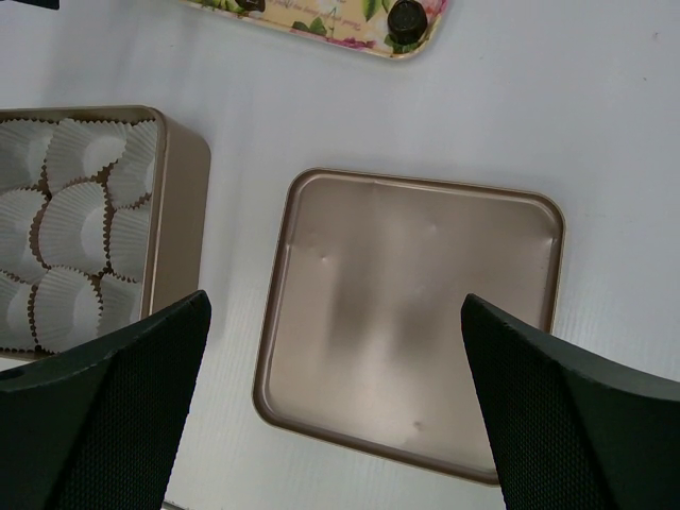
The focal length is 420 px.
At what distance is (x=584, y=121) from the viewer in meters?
0.266

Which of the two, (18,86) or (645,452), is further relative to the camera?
(18,86)

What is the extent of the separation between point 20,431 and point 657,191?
1.034ft

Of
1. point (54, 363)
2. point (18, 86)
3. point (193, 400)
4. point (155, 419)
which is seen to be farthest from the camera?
point (18, 86)

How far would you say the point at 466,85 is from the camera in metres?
0.286

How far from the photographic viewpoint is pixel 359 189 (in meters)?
0.295

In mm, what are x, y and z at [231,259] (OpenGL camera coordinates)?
(-84, -4, -317)

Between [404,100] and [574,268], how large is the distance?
161 millimetres

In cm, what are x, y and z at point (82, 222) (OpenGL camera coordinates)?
(-21.9, 2.7, -34.7)

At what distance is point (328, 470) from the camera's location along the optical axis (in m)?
0.286

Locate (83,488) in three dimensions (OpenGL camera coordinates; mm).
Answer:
(-49, -45, -79)

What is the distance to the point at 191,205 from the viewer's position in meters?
0.306

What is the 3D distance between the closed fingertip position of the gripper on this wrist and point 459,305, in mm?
149

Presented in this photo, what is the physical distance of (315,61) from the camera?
1.034ft

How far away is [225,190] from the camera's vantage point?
1.061 ft

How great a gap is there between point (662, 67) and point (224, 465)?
0.399 m

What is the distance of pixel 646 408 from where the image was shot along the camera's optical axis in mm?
60

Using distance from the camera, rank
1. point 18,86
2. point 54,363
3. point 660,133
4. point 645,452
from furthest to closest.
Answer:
point 18,86, point 660,133, point 54,363, point 645,452

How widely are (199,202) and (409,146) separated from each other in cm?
16.2

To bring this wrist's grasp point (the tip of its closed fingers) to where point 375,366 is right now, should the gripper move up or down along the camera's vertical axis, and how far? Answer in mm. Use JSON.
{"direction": "down", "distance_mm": 58}

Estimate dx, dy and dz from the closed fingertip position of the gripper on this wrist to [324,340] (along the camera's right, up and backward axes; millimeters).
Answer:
(-9, -42, -144)

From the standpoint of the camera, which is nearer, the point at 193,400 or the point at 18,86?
the point at 193,400

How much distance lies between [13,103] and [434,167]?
391 millimetres

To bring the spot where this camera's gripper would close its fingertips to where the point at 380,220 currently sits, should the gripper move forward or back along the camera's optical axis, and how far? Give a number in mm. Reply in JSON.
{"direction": "forward", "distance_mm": 141}

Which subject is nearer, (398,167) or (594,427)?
(594,427)

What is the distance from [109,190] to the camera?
1.037 ft

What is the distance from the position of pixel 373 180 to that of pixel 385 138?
32 mm
